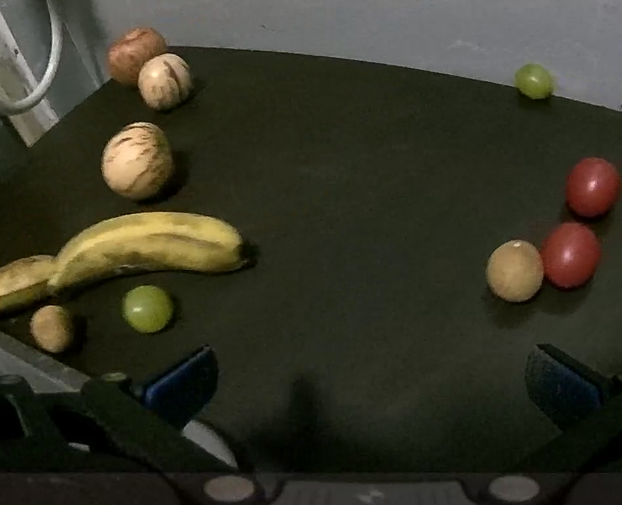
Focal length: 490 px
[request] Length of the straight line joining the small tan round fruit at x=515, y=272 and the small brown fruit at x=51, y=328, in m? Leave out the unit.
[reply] 0.253
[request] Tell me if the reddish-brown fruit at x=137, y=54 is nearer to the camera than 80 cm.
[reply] yes
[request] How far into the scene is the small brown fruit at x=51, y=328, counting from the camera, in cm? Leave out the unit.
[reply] 25.6
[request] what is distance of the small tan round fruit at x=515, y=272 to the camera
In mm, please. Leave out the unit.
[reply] 204
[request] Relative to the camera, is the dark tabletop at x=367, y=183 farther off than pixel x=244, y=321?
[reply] yes
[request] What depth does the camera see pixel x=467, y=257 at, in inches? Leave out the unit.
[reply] 9.6
